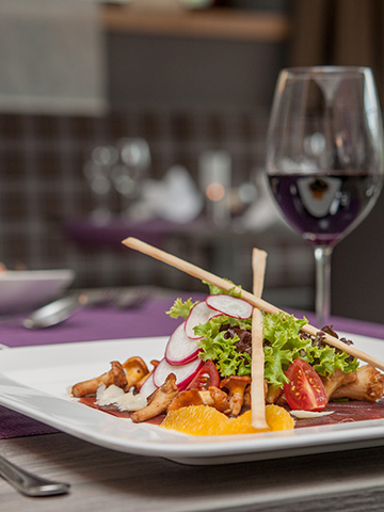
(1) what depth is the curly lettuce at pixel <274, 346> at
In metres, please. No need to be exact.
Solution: 0.7 m.
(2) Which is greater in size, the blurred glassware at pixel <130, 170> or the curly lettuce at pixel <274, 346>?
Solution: The blurred glassware.
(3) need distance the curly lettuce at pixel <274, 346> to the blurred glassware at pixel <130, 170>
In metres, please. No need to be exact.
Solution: 3.0 m.
